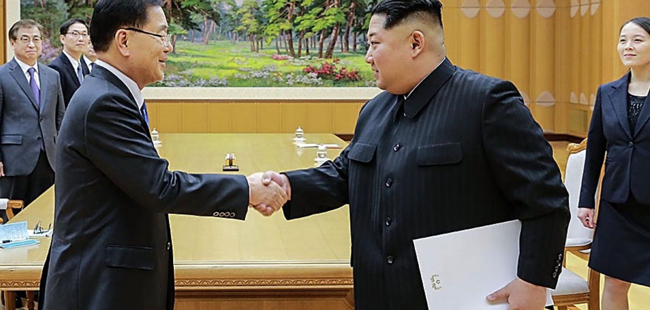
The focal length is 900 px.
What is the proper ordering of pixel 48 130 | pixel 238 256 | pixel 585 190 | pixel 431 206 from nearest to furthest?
1. pixel 431 206
2. pixel 238 256
3. pixel 585 190
4. pixel 48 130

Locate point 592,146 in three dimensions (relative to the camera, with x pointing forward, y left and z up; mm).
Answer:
(4131, -1221, 39)

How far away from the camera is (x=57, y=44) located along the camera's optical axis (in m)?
14.2

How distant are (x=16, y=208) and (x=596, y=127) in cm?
348

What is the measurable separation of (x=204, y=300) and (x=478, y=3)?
12.3 metres

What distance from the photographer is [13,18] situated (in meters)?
14.2

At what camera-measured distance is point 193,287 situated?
2888 millimetres

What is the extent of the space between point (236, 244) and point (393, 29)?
1.33 meters

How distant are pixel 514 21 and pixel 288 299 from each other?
485 inches

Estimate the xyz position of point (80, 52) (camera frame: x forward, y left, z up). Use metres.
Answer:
(6.33, 1.74, 0.73)

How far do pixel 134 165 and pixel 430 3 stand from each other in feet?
2.77

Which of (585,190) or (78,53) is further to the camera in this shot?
(78,53)

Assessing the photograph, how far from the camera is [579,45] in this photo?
46.7 ft

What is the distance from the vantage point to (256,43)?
1481 centimetres

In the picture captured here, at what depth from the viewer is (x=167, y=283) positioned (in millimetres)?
2476

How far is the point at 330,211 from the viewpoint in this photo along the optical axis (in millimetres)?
4008

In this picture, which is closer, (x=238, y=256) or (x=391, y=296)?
(x=391, y=296)

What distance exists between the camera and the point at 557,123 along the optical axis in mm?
14801

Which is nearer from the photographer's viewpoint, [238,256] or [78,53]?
[238,256]

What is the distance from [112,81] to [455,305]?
1.06m

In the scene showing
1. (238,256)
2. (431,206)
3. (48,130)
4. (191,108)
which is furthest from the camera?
(191,108)

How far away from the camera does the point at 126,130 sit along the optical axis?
7.51ft

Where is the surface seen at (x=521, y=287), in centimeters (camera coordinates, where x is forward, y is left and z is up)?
(209, -46, -31)
